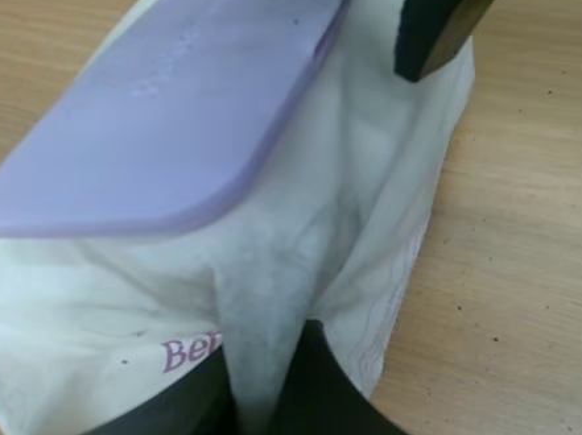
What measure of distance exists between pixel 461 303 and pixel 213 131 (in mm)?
119

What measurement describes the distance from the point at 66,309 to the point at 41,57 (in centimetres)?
20.9

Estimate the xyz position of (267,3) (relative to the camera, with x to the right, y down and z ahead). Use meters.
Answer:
(-0.005, -0.050, 0.124)

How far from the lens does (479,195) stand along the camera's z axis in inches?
7.70

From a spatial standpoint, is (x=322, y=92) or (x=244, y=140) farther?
(x=322, y=92)

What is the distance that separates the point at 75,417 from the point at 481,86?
19.7 centimetres

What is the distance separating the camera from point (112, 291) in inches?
4.28

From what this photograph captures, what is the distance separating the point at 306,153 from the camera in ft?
0.35

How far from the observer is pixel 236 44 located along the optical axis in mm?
114

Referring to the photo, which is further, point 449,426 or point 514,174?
point 514,174

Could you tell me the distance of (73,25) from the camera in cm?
28.8

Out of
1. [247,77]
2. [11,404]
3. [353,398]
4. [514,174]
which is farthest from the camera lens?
[514,174]

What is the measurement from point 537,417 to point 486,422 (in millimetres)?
17

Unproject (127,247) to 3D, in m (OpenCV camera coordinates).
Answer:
(-0.030, 0.006, 0.097)

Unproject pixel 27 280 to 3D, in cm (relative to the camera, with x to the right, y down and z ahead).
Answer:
(-5.7, 1.4, 11.6)

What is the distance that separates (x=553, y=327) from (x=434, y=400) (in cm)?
4.9

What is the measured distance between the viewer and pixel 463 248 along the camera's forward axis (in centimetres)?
18.6

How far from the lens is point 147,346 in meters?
0.12

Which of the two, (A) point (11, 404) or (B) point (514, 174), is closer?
(A) point (11, 404)

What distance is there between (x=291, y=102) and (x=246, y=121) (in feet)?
0.03

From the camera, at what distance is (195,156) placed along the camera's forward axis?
0.09 m

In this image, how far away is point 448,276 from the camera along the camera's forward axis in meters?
0.18

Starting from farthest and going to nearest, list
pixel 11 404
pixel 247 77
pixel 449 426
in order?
pixel 449 426
pixel 11 404
pixel 247 77
